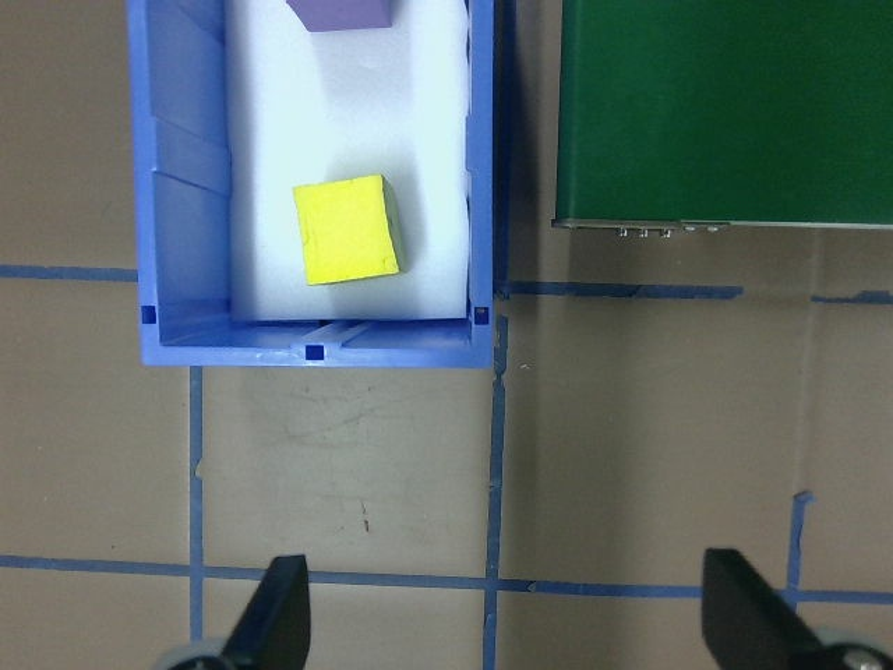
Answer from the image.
To reach the blue bin seen at (177, 56) in this image, which way should the yellow block seen at (349, 226) go vertically? up
Please say whether the blue bin seen at (177, 56) appears left or right of the yellow block seen at (349, 226) in the photo. left
Does the yellow block seen at (349, 226) measure under 4 in across? Yes.
